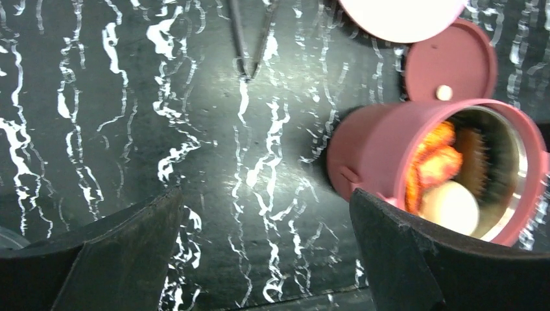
In the pointing direction, the distance still to close between the jaws and the maroon round lunch box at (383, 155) is 7.7 centimetres.
Ignoring sideways offset, the food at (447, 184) is ahead of the fingertips along the approach axis by 7.5 centimetres.
The flat maroon disc lid lies ahead of the gripper tips, along the gripper axis, by 26.6 centimetres.
Measured sideways from the fingers, the position of the food is 18.0 centimetres to the right.
In the left-right direction, the maroon round lunch box is displaced from the claw by 10.2 centimetres to the right.
